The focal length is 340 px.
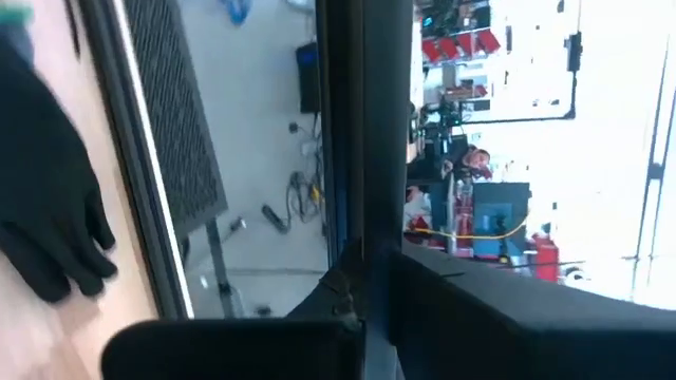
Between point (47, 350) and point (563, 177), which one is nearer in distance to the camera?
point (47, 350)

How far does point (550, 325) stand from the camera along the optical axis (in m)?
0.040

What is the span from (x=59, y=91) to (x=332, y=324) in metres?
0.343

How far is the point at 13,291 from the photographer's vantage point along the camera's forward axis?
0.814 ft

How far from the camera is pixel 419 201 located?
2763 millimetres

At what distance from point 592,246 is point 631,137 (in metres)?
0.876

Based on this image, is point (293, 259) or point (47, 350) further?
point (293, 259)

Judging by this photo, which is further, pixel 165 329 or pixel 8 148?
pixel 8 148

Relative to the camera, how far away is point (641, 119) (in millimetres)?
2499

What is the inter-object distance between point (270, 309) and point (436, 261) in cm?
222.3

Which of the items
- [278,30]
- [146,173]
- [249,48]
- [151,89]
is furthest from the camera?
[278,30]

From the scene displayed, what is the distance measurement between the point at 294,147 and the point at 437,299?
2.355 m

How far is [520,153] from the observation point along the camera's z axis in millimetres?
2713

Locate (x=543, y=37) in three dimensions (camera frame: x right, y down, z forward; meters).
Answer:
(1.536, -1.170, 2.556)

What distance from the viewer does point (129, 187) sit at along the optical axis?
0.325 m

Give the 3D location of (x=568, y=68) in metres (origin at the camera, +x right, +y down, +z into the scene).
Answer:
(1.721, -0.935, 2.547)

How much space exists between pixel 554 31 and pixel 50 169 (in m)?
3.152

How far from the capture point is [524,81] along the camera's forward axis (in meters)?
2.630

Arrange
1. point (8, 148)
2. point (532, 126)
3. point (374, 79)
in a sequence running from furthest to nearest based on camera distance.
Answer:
point (532, 126) > point (8, 148) > point (374, 79)

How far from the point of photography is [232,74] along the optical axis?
1.769 meters

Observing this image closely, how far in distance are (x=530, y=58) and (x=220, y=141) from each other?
2.372 meters

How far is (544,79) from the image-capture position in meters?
2.593

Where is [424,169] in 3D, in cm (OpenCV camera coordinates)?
(64.1, -17.5, 260.9)
